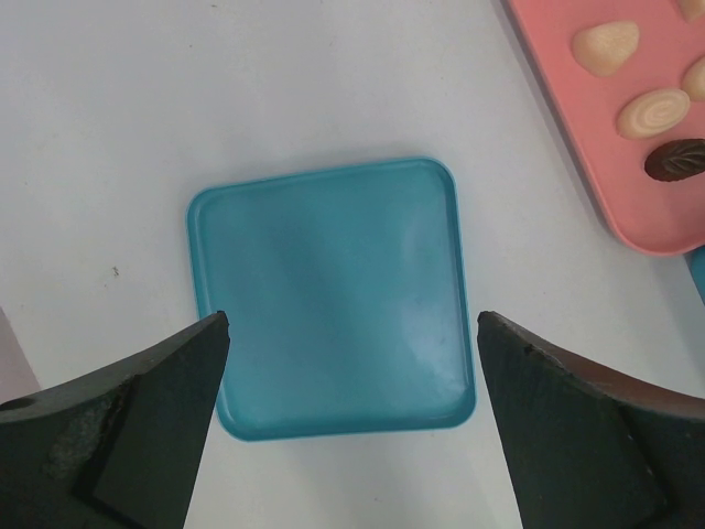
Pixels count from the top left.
<question>In this wrist-cam shot, is the flat square teal lid right of the fingers?</question>
<answer>no</answer>
<question>What's the z-distance of the flat square teal lid from the camera? (in inches)</question>
<answer>12.1 inches</answer>
